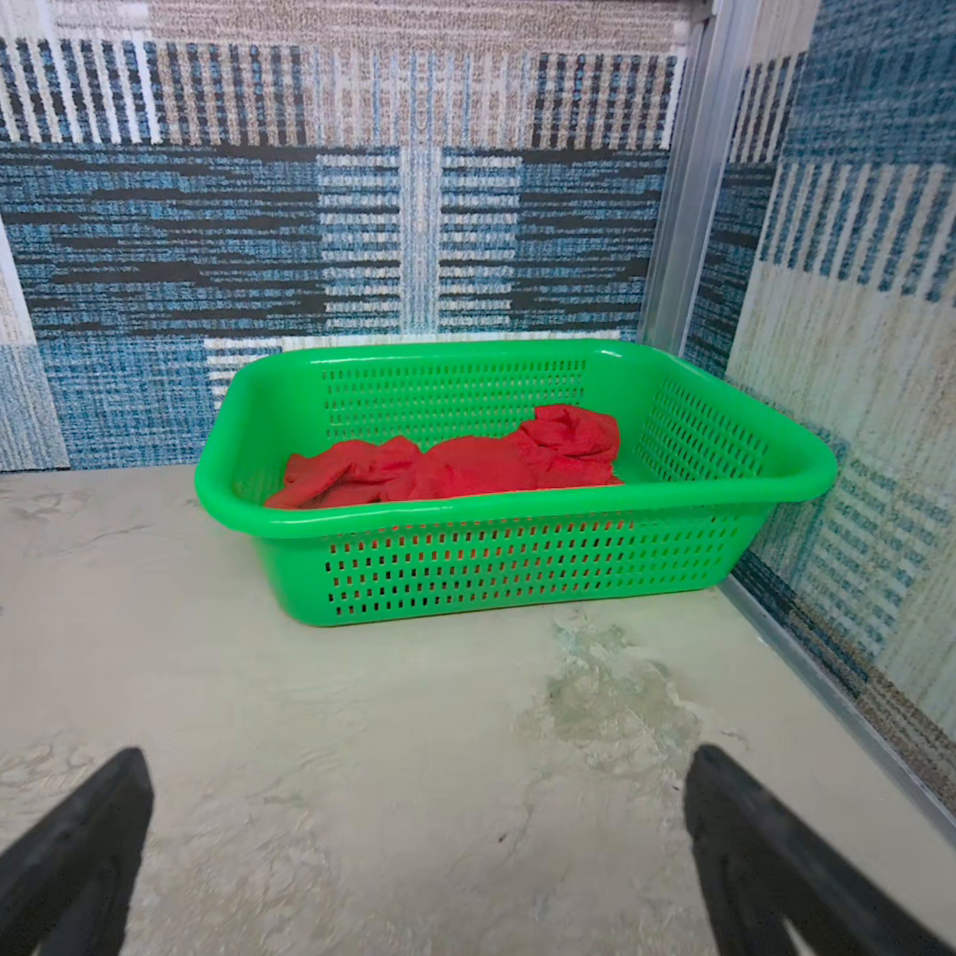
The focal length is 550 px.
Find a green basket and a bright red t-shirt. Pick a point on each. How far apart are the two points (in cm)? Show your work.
Green basket: at (490, 516), depth ≈ 27.3 cm
Bright red t-shirt: at (457, 470), depth ≈ 40.8 cm
Gap in the image plane ≈ 2.5 cm
Depth gap = 40.8 - 27.3 = 13.5 cm
Straight-line distance = √(gap in the image plane² + depth gap²) = √(2.5² + 13.5²) = 13.7 cm
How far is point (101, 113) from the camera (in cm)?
41.2
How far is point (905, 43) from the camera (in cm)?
29.1
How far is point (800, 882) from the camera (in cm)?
6.8
